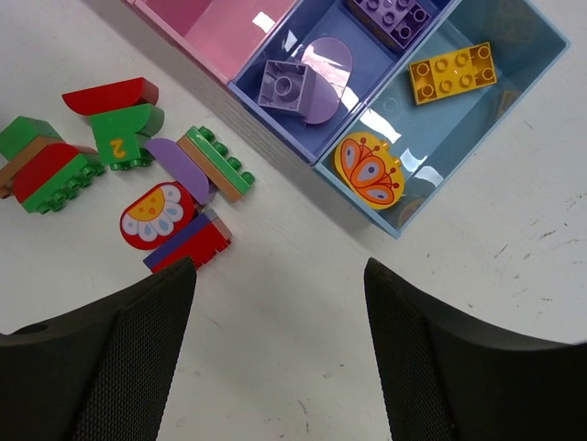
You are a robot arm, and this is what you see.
What's the extra depth of the darker blue bin at pixel x=371, y=69 beyond the purple square brick at pixel x=285, y=87? Answer in a sentence.
Answer: The difference in camera distance, the darker blue bin at pixel x=371, y=69 minus the purple square brick at pixel x=285, y=87, is 3.9 centimeters.
Determine the distance from the darker blue bin at pixel x=371, y=69 to the purple square brick at pixel x=285, y=87. Answer in a sentence.
Answer: The purple square brick at pixel x=285, y=87 lies at a distance from the darker blue bin at pixel x=371, y=69 of about 8.6 centimeters.
distance camera the spot at pixel x=440, y=314
Answer in a sentence.
Answer: The camera's distance to the spot at pixel x=440, y=314 comes out to 8.9 centimeters.
In this picture, how far from the camera is the yellow two-by-four brick at pixel x=451, y=73? Answer in a sentence.
Answer: The distance from the camera to the yellow two-by-four brick at pixel x=451, y=73 is 27.5 centimeters.
depth of the spot at pixel x=440, y=70
Answer in a sentence.
Answer: In this image, the depth of the spot at pixel x=440, y=70 is roughly 27.2 centimeters.
What's the spatial distance between the light blue plastic bin at pixel x=459, y=129 and the yellow two-by-four brick at pixel x=451, y=73? Answer in a sentence.
Answer: The real-world distance between the light blue plastic bin at pixel x=459, y=129 and the yellow two-by-four brick at pixel x=451, y=73 is approximately 4.4 centimeters.
